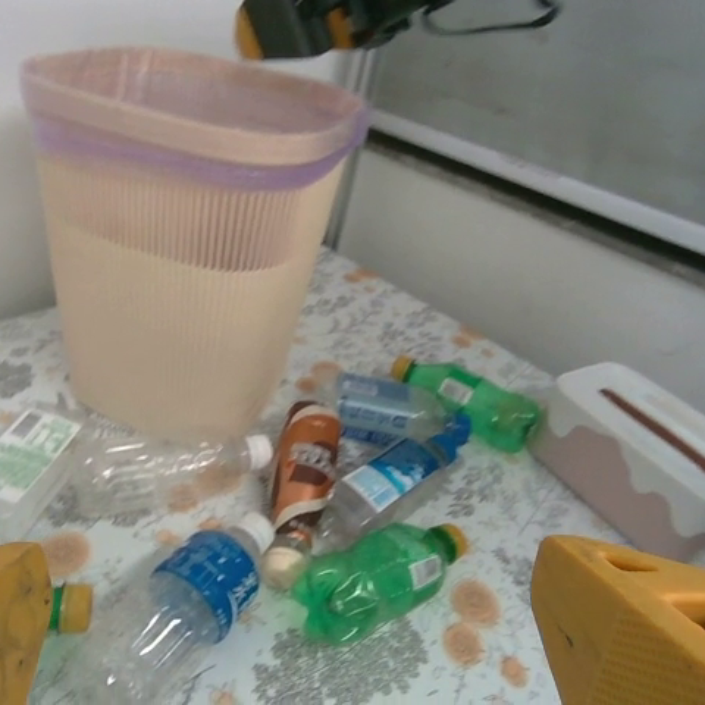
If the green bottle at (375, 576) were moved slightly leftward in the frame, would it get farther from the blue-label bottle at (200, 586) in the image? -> No.
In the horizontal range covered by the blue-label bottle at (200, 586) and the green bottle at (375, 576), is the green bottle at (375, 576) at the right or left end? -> Right.
